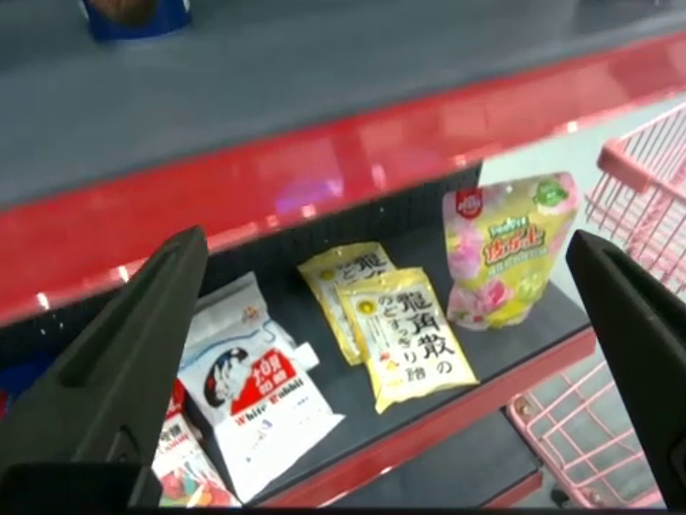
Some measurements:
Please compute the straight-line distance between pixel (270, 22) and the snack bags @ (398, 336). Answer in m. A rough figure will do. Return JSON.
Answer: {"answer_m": 0.40}
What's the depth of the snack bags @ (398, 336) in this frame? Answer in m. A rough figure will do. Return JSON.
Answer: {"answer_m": 0.60}
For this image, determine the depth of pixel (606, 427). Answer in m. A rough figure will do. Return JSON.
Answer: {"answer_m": 1.00}
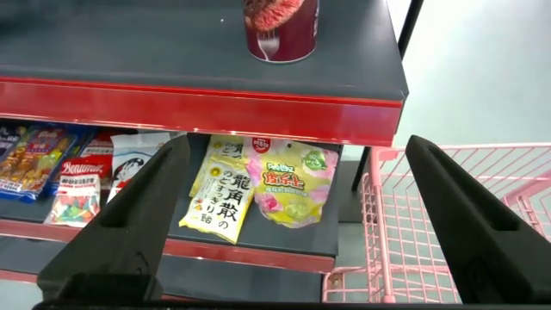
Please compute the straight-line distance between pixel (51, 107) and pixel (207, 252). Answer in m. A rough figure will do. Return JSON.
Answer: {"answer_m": 0.42}
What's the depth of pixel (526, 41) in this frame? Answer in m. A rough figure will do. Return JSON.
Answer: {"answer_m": 1.84}
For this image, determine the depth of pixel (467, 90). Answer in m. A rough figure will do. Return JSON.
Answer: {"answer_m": 1.62}
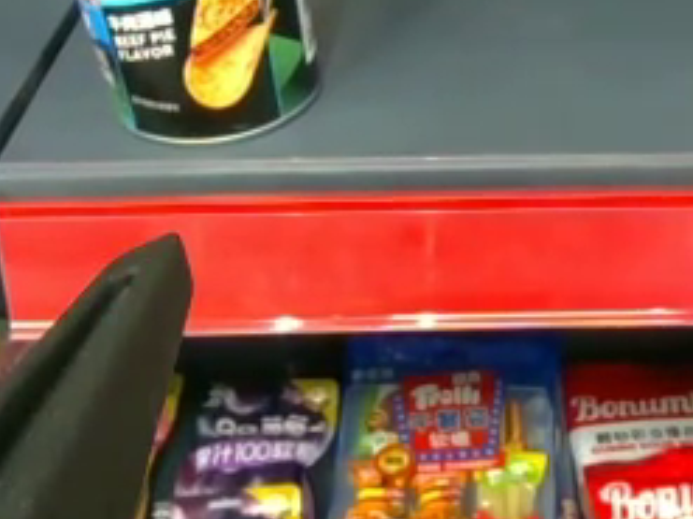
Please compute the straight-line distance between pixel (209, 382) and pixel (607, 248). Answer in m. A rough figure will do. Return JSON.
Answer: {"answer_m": 0.51}
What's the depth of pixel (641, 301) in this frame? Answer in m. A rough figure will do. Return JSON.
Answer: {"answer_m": 0.26}
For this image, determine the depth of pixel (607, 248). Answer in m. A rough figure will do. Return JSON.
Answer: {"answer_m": 0.26}
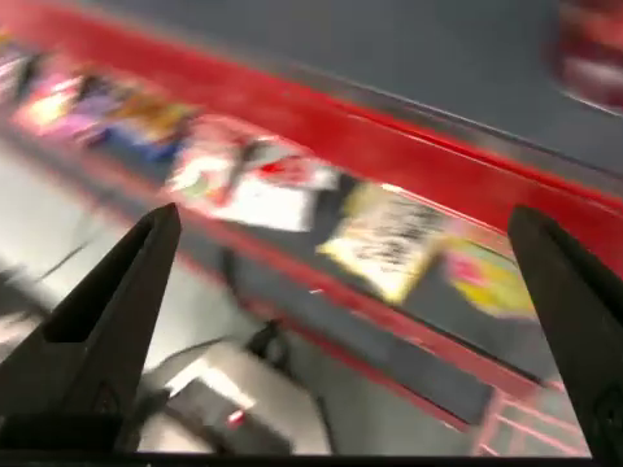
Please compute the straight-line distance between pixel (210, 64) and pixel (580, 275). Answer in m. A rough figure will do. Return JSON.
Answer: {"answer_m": 0.21}
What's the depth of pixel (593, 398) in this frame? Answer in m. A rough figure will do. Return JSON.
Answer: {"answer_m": 0.09}
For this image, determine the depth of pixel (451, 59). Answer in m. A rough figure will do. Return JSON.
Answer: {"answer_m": 0.20}
